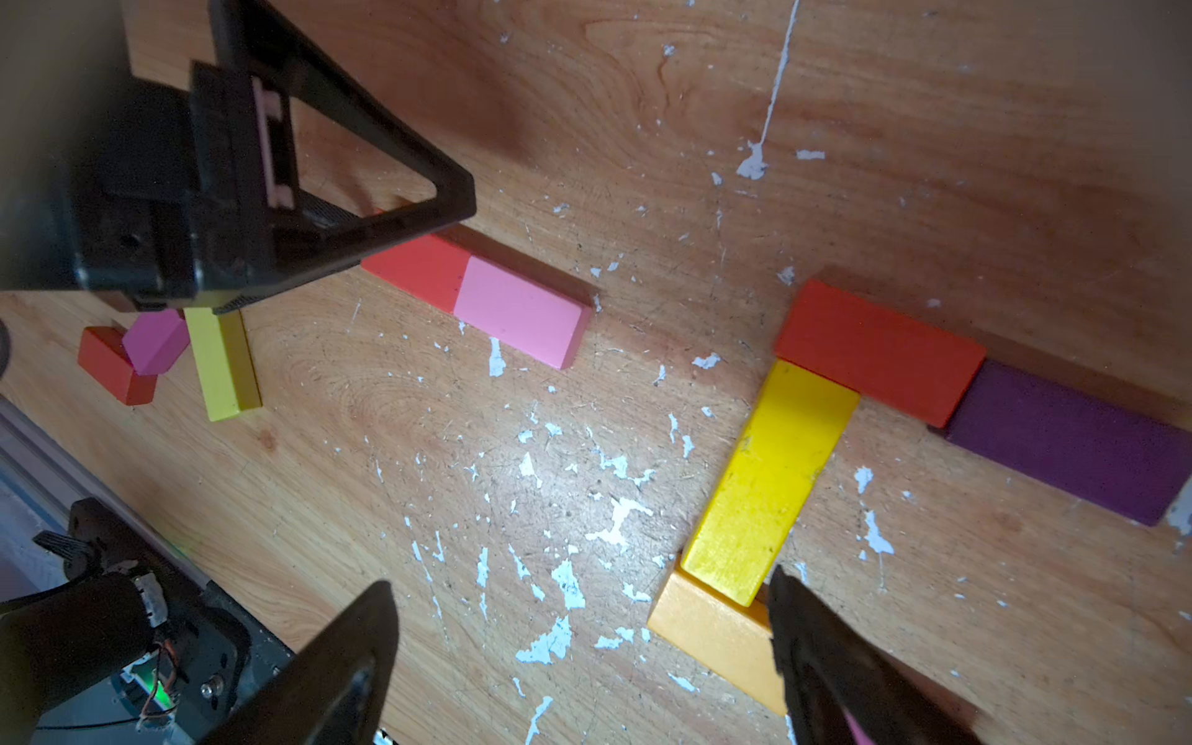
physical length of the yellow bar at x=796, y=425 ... 8.9cm
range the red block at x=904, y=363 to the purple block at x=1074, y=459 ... 5.4cm
